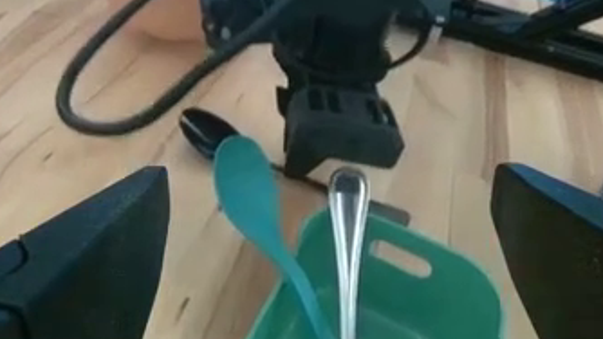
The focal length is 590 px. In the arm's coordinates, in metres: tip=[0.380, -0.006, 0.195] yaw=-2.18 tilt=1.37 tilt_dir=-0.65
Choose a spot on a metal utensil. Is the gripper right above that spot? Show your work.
Metal utensil: at (349, 195)
Spot straight below the gripper: below the image
Gap right in the image ~ 0.045 m
Gap up in the image ~ 0.149 m
Image right, in the arm's axes = (cos(yaw), sin(yaw)) = (cos(-2.18), sin(-2.18)) = (-0.572, -0.820)
Image up, in the arm's axes = (-sin(yaw), cos(yaw)) = (0.820, -0.572)
Move = gap right * image right + gap up * image up = 0.045 * (-0.572, -0.820) + 0.149 * (0.820, -0.572) = (0.096, -0.122) m
Goal = tip + move = (0.380, -0.006) + (0.096, -0.122) = (0.476, -0.128) m
Distance to move = sqrt(0.096**2 + (-0.122)**2) = 0.155 m
Lined up (within 0.02 m)? 0.155 >= 0.02, so no
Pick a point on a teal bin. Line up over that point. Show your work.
Teal bin: at (430, 329)
Spot straight below the gripper: below the image
Gap right in the image ~ 0.097 m
Gap up in the image ~ 0.112 m
Image right, in the arm's axes = (cos(yaw), sin(yaw)) = (cos(-2.18), sin(-2.18)) = (-0.572, -0.820)
Image up, in the arm's axes = (-sin(yaw), cos(yaw)) = (0.820, -0.572)
Move = gap right * image right + gap up * image up = 0.097 * (-0.572, -0.820) + 0.112 * (0.820, -0.572) = (0.036, -0.144) m
Goal = tip + move = (0.380, -0.006) + (0.036, -0.144) = (0.416, -0.150) m
Distance to move = sqrt(0.036**2 + (-0.144)**2) = 0.148 m
Lined up to begin with (within 0.02 m)? 0.148 >= 0.02, so no
